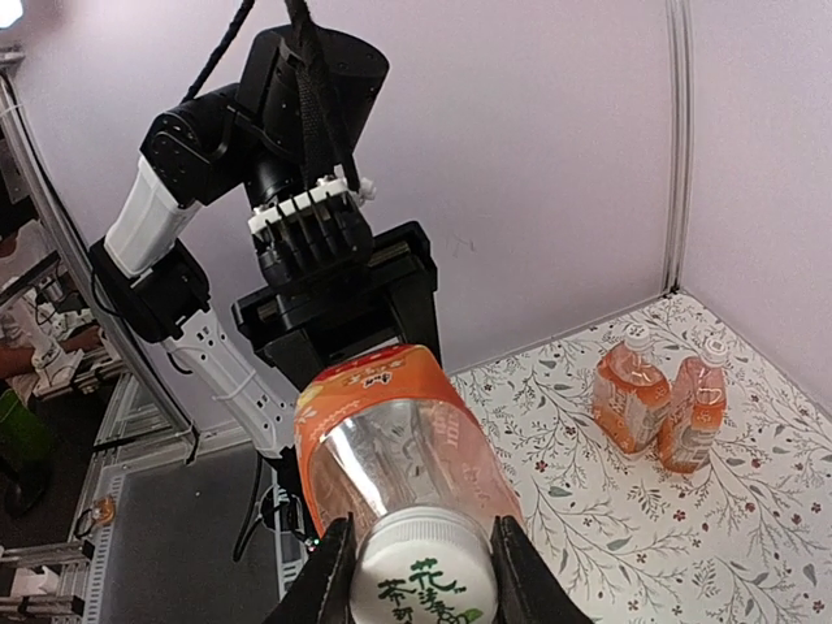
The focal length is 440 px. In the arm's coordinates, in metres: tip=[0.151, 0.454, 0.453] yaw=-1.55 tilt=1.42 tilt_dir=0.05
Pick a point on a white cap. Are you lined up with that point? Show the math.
White cap: pixel (425, 555)
Where the gripper would land, going straight down: (423, 536)
Gap right in the image ≈ 0.003 m
Gap up in the image ≈ -0.012 m
Image right, in the arm's axes = (cos(yaw), sin(yaw)) = (cos(-1.55), sin(-1.55)) = (0.021, -1.000)
Image up, in the arm's axes = (-sin(yaw), cos(yaw)) = (1.000, 0.021)
Move = gap right × image right + gap up × image up = 0.003 × (0.021, -1.000) + (-0.012) × (1.000, 0.021) = (-0.012, -0.003) m
Goal = tip + move = (0.151, 0.454) + (-0.012, -0.003) = (0.139, 0.451) m
Length of the move = √((-0.012)² + (-0.003)²) = 0.012 m
Lined up (within 0.02 m)? 0.012 < 0.02, so yes
